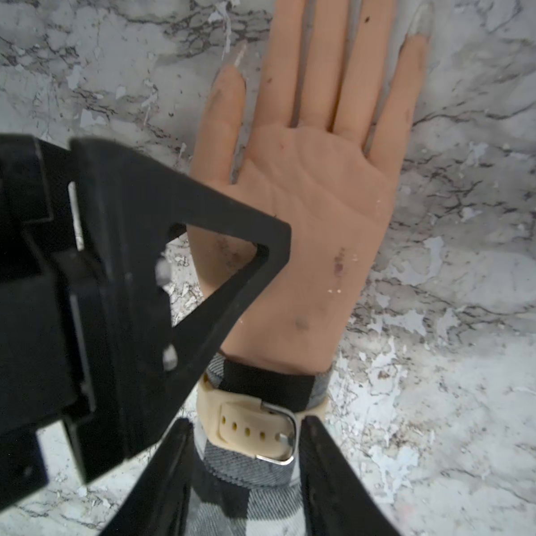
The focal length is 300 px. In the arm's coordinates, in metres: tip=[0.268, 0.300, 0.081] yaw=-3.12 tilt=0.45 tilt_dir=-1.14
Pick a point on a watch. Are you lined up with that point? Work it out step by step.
Watch: at (224, 420)
Going straight down, the gripper lands at: (264, 356)
Error right in the image ≈ -0.010 m
Error up in the image ≈ -0.007 m
Image right, in the arm's axes = (cos(yaw), sin(yaw)) = (cos(-3.12), sin(-3.12)) = (-1.000, -0.022)
Image up, in the arm's axes = (-sin(yaw), cos(yaw)) = (0.022, -1.000)
Move = error right * image right + error up * image up = -0.010 * (-1.000, -0.022) + (-0.007) * (0.022, -1.000) = (0.010, 0.007) m
Goal = tip + move = (0.268, 0.300) + (0.010, 0.007) = (0.278, 0.307) m
Distance to move = sqrt(0.010^2 + 0.007^2) = 0.012 m
Lined up (within 0.02 m)? 0.012 < 0.02, so yes
